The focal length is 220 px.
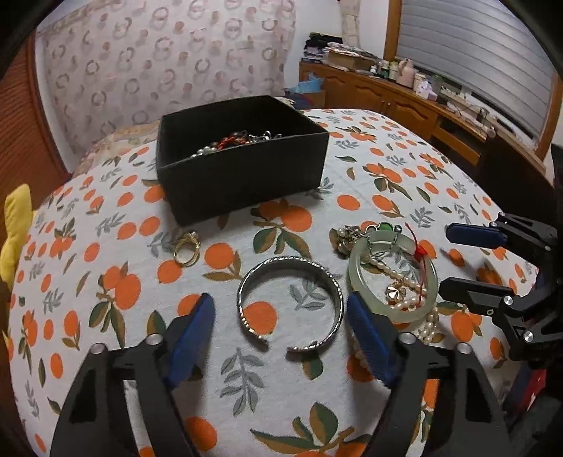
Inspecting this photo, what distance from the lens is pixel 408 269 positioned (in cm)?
14.4

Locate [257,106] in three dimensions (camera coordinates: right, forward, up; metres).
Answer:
(-0.028, 0.220, 0.156)

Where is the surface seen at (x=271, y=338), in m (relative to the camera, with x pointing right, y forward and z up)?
(-0.005, 0.113, -0.056)

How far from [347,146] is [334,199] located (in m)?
0.117

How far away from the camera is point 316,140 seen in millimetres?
150

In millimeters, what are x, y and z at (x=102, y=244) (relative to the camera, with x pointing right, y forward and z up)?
(-159, 145, -5)

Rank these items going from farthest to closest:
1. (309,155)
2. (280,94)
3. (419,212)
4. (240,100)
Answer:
1. (280,94)
2. (240,100)
3. (419,212)
4. (309,155)

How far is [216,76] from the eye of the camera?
4.833ft

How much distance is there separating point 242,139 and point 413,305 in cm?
21.4

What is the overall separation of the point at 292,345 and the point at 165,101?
2.096 meters

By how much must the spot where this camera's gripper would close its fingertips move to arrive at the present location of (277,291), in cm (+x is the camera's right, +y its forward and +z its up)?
(-0.2, 0.1, 0.2)

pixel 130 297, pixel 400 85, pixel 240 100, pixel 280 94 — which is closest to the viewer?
pixel 130 297

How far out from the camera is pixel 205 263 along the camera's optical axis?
0.464 feet

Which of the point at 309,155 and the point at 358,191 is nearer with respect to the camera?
the point at 309,155

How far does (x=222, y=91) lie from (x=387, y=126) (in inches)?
73.62

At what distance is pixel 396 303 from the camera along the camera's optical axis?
125mm

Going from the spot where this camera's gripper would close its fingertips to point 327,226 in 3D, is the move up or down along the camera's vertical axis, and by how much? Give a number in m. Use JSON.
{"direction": "up", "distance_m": 0.045}

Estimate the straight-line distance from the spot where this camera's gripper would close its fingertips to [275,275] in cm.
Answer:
1.5

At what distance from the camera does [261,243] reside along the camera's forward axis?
154 millimetres

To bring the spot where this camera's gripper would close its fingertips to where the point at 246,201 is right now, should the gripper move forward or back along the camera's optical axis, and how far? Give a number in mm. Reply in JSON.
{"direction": "forward", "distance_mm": 39}

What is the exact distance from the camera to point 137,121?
4.613 ft

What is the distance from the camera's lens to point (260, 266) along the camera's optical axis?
13.6 cm

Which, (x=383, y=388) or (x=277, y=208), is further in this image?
(x=277, y=208)

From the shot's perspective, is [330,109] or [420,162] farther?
[330,109]

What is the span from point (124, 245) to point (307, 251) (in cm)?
14.9

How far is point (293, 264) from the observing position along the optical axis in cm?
14.1
